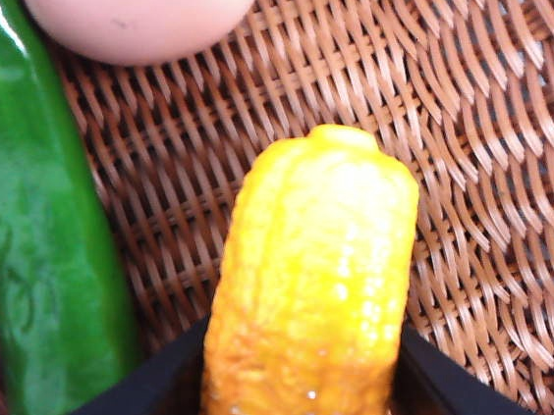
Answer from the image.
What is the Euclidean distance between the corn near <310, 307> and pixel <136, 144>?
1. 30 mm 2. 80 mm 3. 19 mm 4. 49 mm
2
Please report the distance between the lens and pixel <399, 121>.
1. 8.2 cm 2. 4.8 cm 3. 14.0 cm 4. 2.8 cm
3
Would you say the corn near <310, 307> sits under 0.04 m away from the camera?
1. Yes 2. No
2
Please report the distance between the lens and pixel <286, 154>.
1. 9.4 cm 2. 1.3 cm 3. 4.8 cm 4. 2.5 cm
1
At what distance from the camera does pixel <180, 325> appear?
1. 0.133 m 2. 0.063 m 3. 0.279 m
1
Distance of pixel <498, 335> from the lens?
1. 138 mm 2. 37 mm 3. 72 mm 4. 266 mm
1
